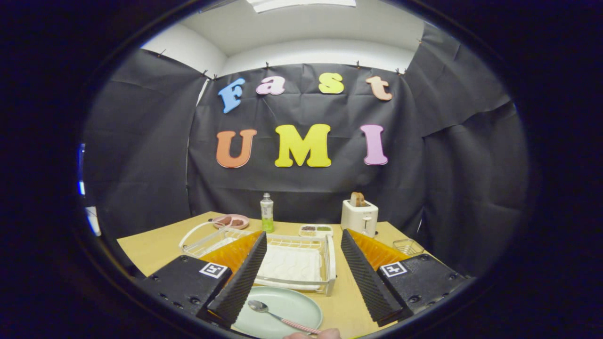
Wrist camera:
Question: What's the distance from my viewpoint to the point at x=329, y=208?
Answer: Approx. 88.0 cm.

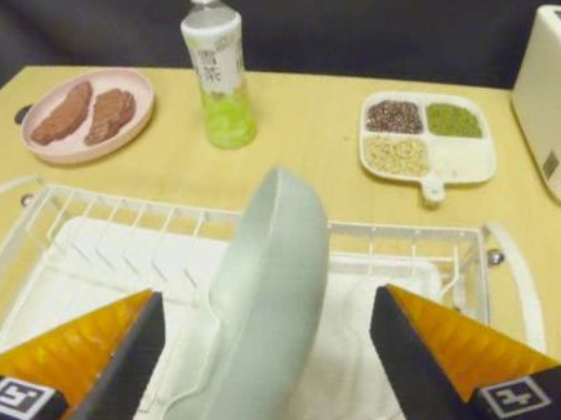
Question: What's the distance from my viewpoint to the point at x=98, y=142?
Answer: Approx. 47.6 cm.

